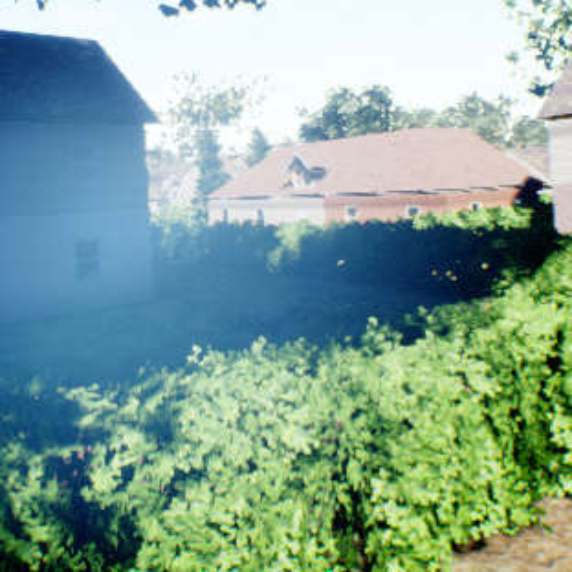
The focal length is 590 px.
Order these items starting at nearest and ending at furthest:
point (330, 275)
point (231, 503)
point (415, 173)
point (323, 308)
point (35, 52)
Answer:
point (231, 503)
point (323, 308)
point (35, 52)
point (330, 275)
point (415, 173)

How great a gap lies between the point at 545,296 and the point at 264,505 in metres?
6.09

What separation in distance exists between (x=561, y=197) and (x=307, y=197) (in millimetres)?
17679

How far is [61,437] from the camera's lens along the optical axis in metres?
4.85

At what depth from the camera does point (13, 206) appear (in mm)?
18484

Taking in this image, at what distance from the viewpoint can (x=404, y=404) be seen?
20.5 feet

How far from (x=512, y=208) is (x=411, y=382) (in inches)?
1209

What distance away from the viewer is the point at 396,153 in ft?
138

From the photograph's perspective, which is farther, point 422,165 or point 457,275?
point 422,165

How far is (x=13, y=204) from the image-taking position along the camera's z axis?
1849 centimetres

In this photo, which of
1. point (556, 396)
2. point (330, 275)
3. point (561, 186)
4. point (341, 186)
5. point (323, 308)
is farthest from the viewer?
point (341, 186)

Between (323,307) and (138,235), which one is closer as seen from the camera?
(323,307)

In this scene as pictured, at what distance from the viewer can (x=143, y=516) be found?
15.7 feet

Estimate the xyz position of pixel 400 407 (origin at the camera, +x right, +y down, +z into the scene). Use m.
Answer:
(1.05, 1.11, 6.30)

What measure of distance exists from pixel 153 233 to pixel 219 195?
18.5 meters

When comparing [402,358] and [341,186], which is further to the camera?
[341,186]

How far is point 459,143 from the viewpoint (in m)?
43.1

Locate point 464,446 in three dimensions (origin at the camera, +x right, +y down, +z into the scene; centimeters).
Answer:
(182, 161, 709)

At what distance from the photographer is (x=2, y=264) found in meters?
18.5

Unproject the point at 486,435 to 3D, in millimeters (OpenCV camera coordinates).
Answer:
(2031, 1468, 7012)

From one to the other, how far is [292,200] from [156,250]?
13.4 m

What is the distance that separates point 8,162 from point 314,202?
94.9 feet

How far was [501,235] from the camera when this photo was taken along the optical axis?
20.4 meters
